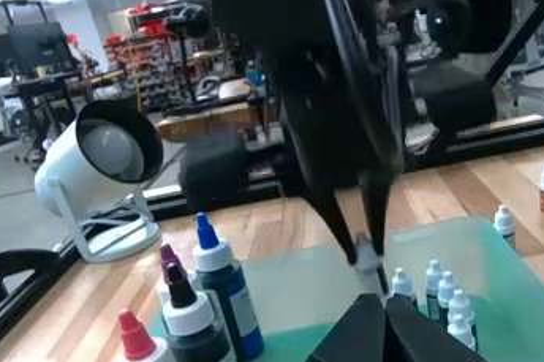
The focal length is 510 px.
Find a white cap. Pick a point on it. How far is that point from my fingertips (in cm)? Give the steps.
Where the fingertips would meet: pixel (390, 324), depth ≈ 11.0 cm
White cap: pixel (188, 318), depth ≈ 28.7 cm
Forward = object depth − fingertip depth = 28.7 − 11.0 = 17.7 cm
Right of the fingertips ≈ -9.6 cm
Down from the fingertips ≈ 2.8 cm
Total distance = √(forward² + right² + down²) = √(17.7² + (-9.6)² + 2.8²) = 20.3 cm
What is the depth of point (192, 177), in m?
0.274
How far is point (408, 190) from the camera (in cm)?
70.0
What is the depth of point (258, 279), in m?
0.434
